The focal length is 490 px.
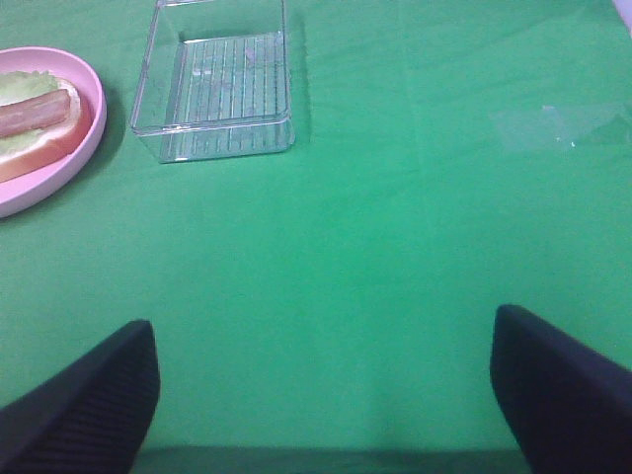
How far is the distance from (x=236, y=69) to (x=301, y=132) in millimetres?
116

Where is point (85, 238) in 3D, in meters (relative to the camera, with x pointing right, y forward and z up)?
(-0.187, 0.404, -0.016)

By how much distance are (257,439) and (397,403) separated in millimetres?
91

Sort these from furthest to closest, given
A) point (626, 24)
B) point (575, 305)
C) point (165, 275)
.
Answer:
point (626, 24) → point (165, 275) → point (575, 305)

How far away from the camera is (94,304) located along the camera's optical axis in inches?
14.55

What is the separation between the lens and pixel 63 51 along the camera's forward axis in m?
0.487

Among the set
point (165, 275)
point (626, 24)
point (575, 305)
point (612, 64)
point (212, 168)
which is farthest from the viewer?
point (626, 24)

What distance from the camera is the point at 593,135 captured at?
1.383ft

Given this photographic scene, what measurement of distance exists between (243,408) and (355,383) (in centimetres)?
7.4

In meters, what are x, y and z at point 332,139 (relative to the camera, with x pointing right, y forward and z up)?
(0.014, 0.443, 0.071)

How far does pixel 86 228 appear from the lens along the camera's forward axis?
0.408 meters

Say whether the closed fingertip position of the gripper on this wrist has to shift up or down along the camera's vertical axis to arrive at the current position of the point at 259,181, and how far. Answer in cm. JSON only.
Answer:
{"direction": "up", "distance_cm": 6.3}

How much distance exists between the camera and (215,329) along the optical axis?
35.1cm

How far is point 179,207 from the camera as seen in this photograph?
0.414 m

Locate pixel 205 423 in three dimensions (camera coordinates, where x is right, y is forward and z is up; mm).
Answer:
(-70, 317, -131)

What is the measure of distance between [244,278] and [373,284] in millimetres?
97

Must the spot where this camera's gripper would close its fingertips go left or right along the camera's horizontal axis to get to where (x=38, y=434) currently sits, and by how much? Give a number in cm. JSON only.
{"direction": "left", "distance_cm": 4.1}

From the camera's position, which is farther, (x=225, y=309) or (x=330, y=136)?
(x=330, y=136)

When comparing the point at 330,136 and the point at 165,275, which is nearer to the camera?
the point at 165,275

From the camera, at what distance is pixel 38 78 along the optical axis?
1.572 ft

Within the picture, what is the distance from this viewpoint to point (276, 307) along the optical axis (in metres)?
0.356

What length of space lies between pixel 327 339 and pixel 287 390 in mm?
43

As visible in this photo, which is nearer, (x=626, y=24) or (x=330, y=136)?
(x=330, y=136)

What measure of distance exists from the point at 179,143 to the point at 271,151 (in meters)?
0.079

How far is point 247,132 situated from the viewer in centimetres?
42.6

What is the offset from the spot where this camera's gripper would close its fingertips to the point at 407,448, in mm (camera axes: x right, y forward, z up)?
(55, 180, -108)

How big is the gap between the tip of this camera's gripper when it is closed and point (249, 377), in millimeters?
228
